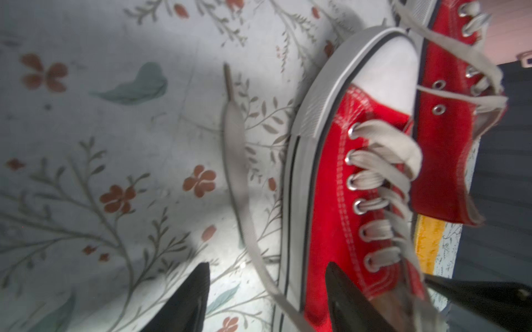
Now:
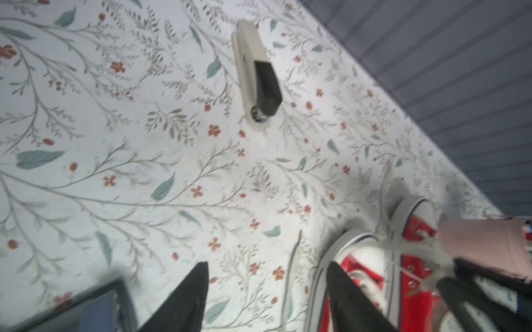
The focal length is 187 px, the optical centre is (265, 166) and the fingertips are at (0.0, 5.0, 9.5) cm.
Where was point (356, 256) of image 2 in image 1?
[368, 89]
